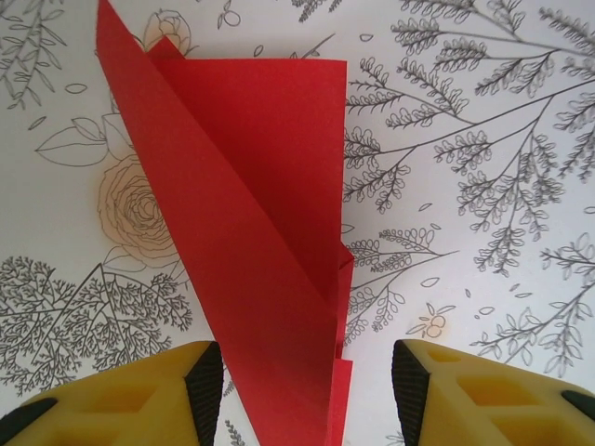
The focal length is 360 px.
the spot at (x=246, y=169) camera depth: 4.6 inches
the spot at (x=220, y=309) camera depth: 4.6 inches
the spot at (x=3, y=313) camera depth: 5.4 inches
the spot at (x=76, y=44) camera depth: 4.8 inches
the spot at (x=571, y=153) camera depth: 4.8 inches
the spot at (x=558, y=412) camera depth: 2.3 inches
